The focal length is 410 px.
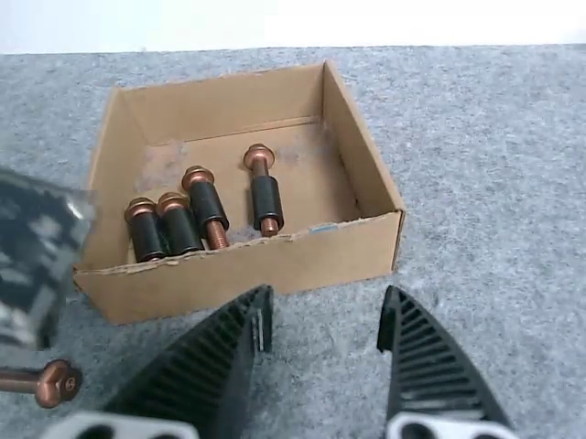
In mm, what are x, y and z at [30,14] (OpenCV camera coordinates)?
(-280, -211, 420)

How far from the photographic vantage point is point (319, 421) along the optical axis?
0.181 metres

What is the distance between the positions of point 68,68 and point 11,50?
0.295ft

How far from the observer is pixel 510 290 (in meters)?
0.222

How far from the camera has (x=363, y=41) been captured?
42.4 centimetres

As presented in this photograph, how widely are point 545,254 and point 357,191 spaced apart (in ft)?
0.373

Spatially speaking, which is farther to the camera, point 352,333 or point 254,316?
point 352,333

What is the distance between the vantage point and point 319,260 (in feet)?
0.679

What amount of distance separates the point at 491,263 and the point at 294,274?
11.3 cm

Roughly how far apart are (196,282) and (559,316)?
0.183 meters

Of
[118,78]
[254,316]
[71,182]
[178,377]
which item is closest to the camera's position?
[178,377]

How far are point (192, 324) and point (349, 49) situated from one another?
0.327 m

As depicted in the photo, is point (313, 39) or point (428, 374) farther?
point (313, 39)

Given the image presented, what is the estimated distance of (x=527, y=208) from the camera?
263 mm

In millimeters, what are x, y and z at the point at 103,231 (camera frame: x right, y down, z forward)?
(-106, 6, 221)

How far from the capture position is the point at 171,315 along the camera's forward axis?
0.219 metres

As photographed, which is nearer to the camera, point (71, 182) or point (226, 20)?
point (71, 182)

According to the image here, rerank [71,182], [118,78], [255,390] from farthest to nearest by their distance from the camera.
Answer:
[118,78] → [71,182] → [255,390]

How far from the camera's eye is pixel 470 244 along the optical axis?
0.244 meters

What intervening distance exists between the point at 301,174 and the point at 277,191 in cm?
3.5

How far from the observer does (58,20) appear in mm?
424

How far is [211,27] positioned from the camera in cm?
42.2

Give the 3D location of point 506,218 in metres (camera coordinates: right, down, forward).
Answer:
(0.126, -0.001, 0.258)
